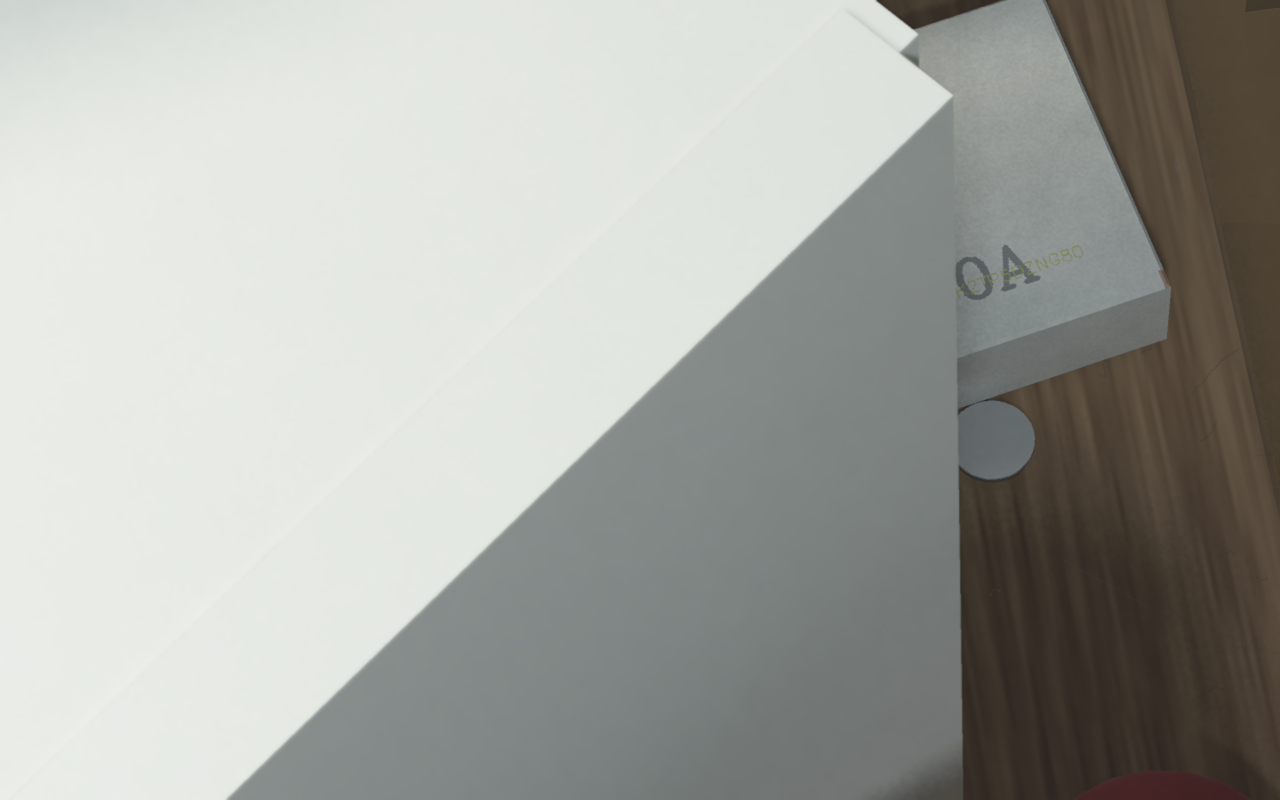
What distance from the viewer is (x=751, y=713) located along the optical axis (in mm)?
584

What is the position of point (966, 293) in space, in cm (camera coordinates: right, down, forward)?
(7.2, -2.3, 94.0)

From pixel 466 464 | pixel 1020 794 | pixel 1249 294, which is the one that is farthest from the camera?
pixel 1249 294

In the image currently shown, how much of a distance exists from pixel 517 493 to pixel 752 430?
0.05 m

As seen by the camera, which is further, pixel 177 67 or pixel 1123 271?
pixel 1123 271

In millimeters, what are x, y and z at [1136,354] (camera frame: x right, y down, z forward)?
(112, -10, 962)

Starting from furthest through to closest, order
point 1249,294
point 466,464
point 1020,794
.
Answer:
1. point 1249,294
2. point 1020,794
3. point 466,464

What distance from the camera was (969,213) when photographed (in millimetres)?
949

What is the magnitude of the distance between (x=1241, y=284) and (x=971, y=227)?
2.771 ft

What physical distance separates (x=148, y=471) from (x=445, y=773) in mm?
56

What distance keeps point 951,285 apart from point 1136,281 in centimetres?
41.3

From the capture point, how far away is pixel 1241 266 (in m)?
1.78

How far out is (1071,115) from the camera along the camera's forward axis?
0.96 metres

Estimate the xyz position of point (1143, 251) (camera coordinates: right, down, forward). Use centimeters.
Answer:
(11.1, -3.3, 94.2)

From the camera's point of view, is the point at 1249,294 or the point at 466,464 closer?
the point at 466,464

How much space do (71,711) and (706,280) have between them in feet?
0.28

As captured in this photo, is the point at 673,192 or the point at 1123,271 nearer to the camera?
the point at 673,192

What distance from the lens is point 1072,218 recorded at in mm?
946

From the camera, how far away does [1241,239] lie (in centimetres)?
178.2

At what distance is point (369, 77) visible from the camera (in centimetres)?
49.6

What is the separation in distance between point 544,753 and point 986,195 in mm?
440

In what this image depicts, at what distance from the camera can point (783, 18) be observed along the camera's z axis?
0.50 meters

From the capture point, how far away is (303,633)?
467 mm
